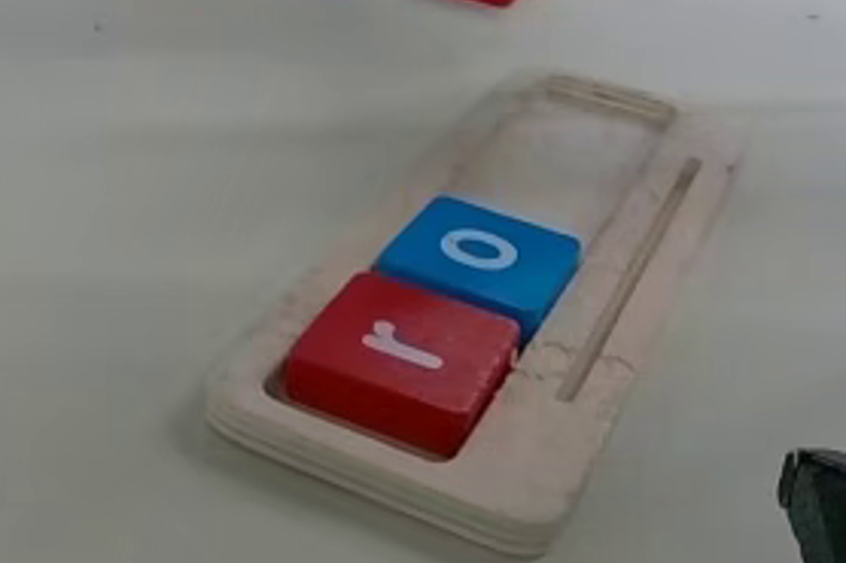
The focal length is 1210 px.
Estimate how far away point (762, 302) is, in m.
0.265
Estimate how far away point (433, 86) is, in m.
0.336
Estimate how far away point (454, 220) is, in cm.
25.3
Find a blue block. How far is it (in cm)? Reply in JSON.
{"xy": [506, 266], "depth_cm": 24.1}
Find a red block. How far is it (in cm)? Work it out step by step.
Location: (400, 360)
Edge pixels: (310, 328), (490, 394)
Span in the image = sqrt((490 - 310)**2 + (394 - 328)**2) = 192 px
Physical span ~ 3.5 cm
Distance from the camera = focal length * physical span / span in the image = 1210 * 3.5 / 192 = 22.1 cm
